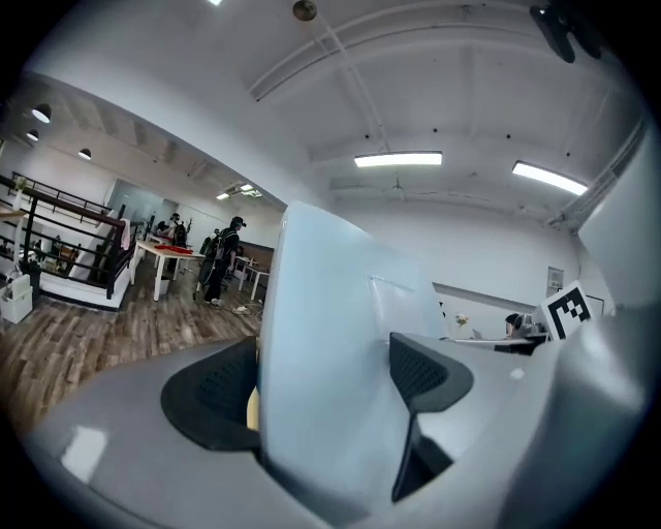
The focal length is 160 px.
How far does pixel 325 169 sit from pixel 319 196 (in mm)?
669

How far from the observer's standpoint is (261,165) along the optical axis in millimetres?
2251

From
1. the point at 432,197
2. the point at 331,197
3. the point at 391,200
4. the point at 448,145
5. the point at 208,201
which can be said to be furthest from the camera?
the point at 208,201

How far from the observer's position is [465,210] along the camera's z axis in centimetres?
258.0

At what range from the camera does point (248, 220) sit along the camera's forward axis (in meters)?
6.528

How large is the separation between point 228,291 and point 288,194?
2.893 meters

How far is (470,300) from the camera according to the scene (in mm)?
2360

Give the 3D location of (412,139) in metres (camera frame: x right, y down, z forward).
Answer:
(1.397, -2.010, 1.965)

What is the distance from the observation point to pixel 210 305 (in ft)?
8.037

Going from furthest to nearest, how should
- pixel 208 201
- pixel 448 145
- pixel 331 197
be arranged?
1. pixel 208 201
2. pixel 331 197
3. pixel 448 145

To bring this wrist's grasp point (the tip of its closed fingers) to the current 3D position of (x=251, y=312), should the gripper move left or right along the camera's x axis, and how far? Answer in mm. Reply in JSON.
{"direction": "left", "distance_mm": 1539}

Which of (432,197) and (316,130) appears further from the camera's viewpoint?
(432,197)

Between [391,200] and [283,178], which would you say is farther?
[391,200]

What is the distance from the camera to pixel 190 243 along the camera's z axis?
5255 millimetres

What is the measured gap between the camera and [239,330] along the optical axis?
204.8cm

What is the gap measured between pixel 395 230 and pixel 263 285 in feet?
15.425

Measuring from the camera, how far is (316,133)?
248.7cm

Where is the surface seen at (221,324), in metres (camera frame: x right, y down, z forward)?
(-1.584, 0.937, 1.986)

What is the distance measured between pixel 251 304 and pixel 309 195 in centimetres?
283.3

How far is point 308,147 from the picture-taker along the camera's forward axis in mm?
2897

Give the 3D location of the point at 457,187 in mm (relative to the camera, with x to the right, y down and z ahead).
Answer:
(2678, -1554, 2477)

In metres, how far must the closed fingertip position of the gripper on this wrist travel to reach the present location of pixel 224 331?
2.442

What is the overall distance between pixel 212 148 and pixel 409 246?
12.666 feet

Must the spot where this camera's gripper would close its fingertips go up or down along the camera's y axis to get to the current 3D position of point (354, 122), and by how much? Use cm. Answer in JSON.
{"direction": "up", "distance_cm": 238.0}

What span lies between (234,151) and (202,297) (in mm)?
2766

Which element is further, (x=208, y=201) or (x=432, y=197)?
(x=208, y=201)

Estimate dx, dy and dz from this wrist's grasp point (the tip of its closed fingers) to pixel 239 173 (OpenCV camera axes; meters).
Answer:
(-1.342, -1.415, 1.877)
